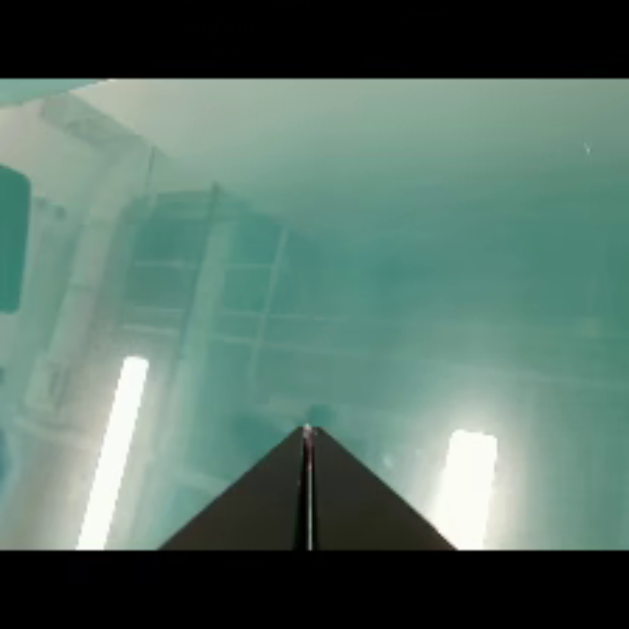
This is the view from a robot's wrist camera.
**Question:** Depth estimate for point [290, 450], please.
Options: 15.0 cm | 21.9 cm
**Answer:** 15.0 cm

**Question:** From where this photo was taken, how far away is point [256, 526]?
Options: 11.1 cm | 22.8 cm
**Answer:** 11.1 cm

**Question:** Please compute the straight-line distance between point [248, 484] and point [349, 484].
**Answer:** 2.0 cm

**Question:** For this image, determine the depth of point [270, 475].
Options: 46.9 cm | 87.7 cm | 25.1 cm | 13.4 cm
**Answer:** 13.4 cm

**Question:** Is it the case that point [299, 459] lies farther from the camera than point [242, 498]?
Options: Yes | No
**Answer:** Yes

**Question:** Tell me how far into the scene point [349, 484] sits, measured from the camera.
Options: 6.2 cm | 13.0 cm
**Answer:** 13.0 cm

